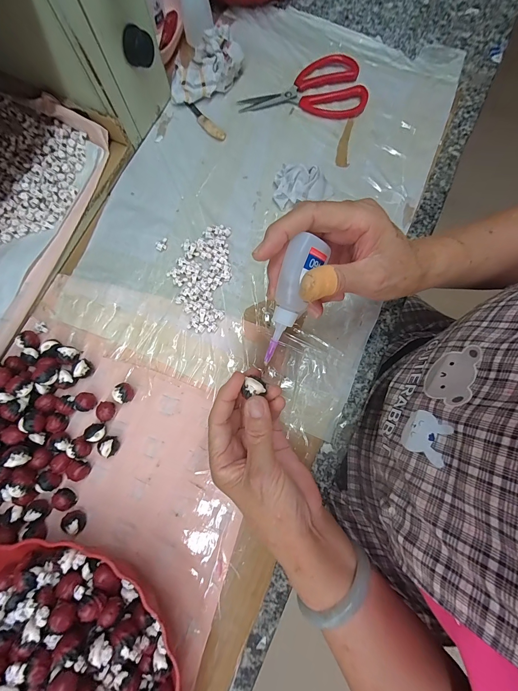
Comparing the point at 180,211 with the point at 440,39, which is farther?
the point at 440,39

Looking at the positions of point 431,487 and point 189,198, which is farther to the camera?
point 189,198

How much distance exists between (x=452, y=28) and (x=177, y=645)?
33.50 inches

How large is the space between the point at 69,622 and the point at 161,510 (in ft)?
0.317

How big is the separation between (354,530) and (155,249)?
0.400 metres

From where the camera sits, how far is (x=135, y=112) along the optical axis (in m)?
0.356

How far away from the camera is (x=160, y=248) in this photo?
13.48 inches

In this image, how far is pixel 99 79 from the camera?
294mm

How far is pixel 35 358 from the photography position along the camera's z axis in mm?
306

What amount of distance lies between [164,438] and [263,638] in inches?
8.12

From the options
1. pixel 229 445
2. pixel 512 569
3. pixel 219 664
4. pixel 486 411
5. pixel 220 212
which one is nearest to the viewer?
pixel 512 569

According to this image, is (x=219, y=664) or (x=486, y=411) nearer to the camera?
(x=486, y=411)

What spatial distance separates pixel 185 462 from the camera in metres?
0.292

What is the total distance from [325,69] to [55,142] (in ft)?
1.194

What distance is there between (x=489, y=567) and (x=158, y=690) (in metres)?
0.275

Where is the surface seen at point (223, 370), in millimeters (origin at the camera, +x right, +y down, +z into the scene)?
(-39, 26, 310)

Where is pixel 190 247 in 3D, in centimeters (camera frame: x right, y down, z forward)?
(-7.9, -11.4, 33.4)

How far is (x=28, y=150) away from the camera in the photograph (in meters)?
0.350

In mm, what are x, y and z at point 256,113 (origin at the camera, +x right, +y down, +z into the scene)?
(-3, -312, 386)

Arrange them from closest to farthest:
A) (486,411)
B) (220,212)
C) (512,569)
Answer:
1. (512,569)
2. (486,411)
3. (220,212)

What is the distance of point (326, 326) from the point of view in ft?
1.054

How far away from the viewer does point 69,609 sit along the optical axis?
233mm

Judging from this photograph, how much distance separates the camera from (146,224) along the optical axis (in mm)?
351
